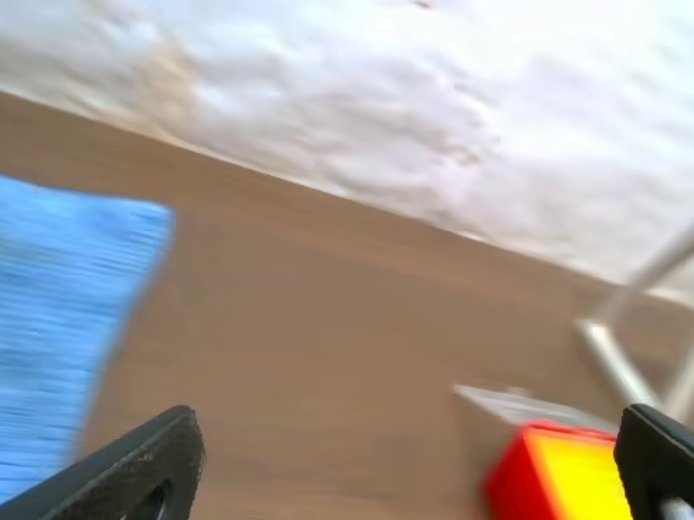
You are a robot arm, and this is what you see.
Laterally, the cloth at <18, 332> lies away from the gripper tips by 22.8 centimetres to the left.
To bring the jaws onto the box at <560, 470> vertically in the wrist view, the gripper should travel 15.6 centimetres down.
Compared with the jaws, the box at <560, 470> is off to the right.
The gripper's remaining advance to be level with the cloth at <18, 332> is 13.6 centimetres.
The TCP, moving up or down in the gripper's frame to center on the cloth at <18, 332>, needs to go 8.2 centimetres down.
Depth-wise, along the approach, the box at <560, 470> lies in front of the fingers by 12.4 centimetres.
